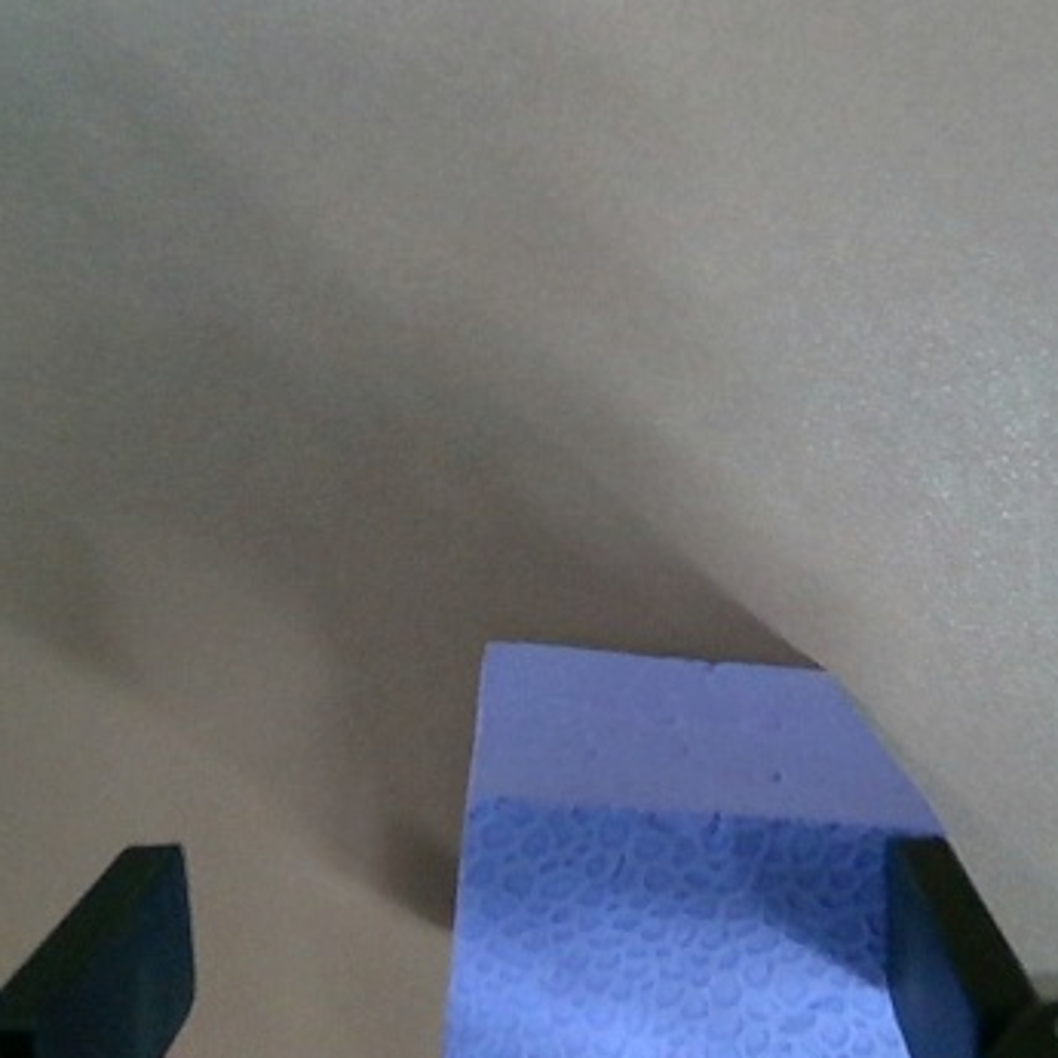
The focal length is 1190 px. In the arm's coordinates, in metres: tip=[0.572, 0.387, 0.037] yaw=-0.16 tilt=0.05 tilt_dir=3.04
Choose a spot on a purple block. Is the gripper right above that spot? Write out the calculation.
Purple block: at (688, 909)
Spot straight below the gripper: (539, 854)
Gap right in the picture ≈ 0.020 m
Gap up in the picture ≈ 0.002 m
Picture right, in the arm's axes = (cos(yaw), sin(yaw)) = (cos(-0.16), sin(-0.16)) = (0.987, -0.159)
Picture up, in the arm's axes = (-sin(yaw), cos(yaw)) = (0.159, 0.987)
Move = gap right * picture right + gap up * picture up = 0.020 * (0.987, -0.159) + 0.002 * (0.159, 0.987) = (0.020, -0.001) m
Target = tip + move = (0.572, 0.387) + (0.020, -0.001) = (0.592, 0.386) m
Distance to move = sqrt(0.020^2 + (-0.001)^2) = 0.02002 m
Lined up (within 0.02 m)? 0.02002 >= 0.02, so no
